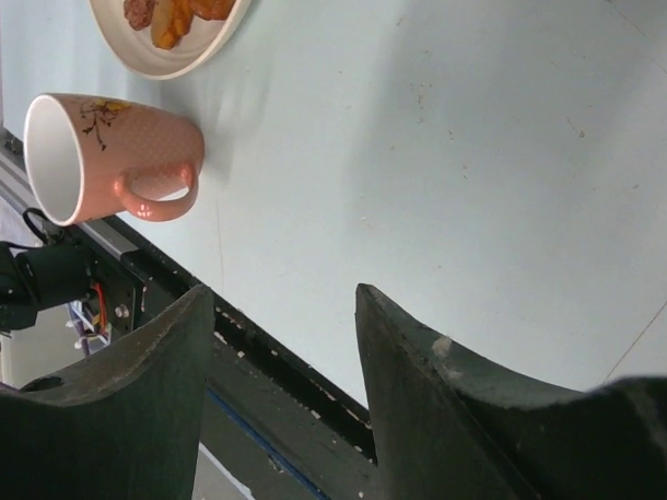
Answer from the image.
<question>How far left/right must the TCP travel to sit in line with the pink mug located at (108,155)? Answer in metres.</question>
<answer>0.11 left</answer>
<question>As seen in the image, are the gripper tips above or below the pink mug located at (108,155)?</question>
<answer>below</answer>
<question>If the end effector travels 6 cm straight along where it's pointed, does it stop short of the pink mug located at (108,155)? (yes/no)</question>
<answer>yes</answer>
